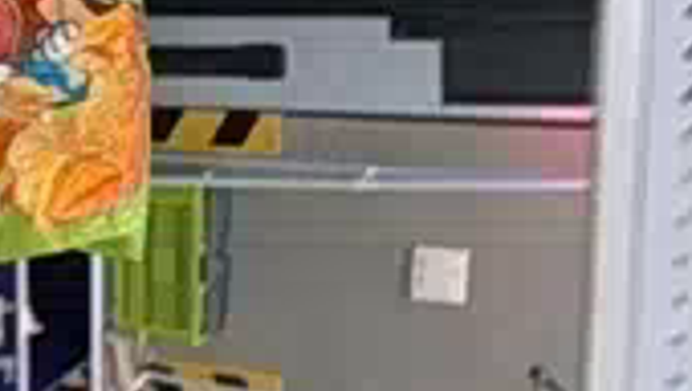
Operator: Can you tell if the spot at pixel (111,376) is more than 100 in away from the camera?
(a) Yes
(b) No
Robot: (b)
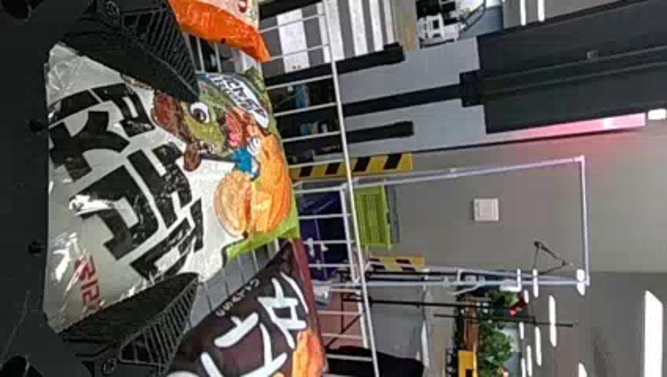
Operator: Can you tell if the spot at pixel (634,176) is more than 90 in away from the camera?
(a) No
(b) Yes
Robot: (a)
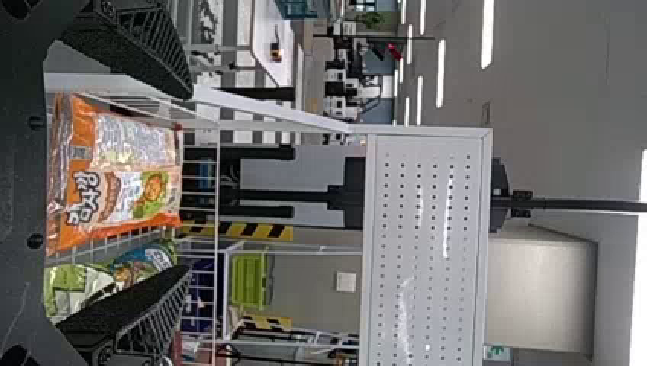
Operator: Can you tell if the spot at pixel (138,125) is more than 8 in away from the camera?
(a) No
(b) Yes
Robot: (b)
